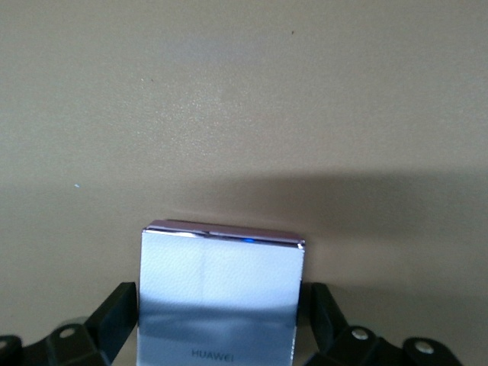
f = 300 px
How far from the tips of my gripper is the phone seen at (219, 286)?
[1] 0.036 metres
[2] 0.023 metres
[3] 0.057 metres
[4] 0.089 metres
1

